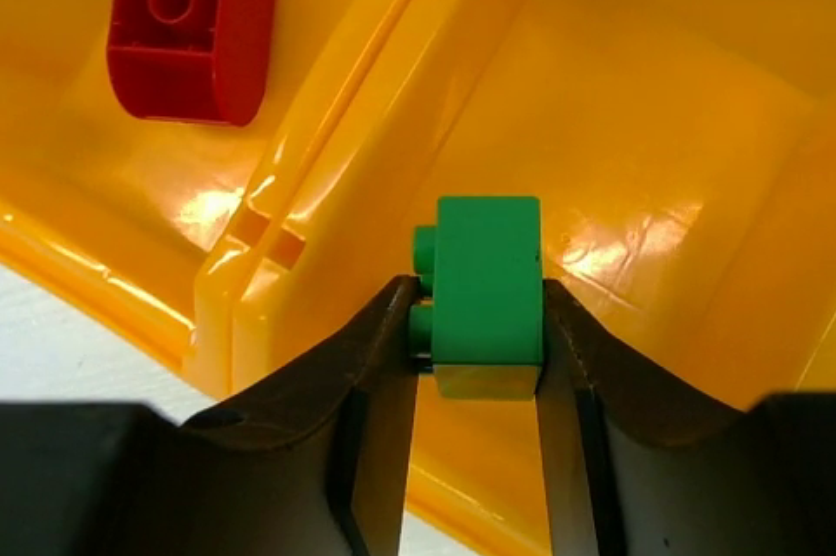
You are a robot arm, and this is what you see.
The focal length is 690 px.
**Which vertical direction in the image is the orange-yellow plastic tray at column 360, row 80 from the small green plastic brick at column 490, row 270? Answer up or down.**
up

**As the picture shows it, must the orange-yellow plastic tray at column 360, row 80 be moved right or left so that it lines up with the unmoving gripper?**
right

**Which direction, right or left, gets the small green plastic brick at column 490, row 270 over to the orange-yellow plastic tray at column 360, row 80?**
left

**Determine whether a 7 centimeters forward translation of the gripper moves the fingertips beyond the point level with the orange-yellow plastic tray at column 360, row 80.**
yes

